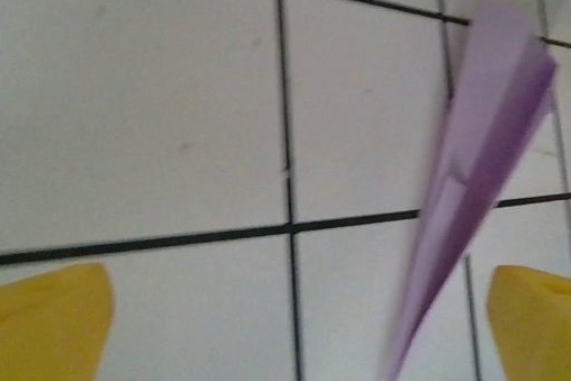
Question: how far till the fingertips are even with the lilac paper at (500, 105)
[m]
Answer: 0.16

Question: Operator question: is the lilac paper at (500, 105) to the gripper's left in this view? (yes/no)
Answer: No.

